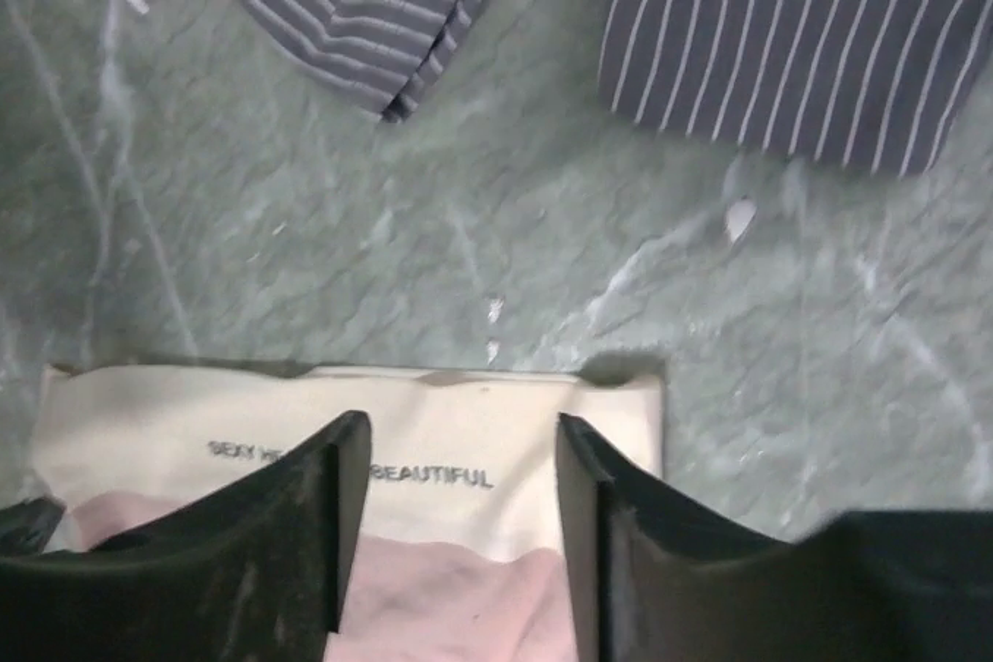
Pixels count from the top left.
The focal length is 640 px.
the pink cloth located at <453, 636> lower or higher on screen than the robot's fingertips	Lower
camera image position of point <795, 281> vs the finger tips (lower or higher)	Higher
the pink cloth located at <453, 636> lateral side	Left
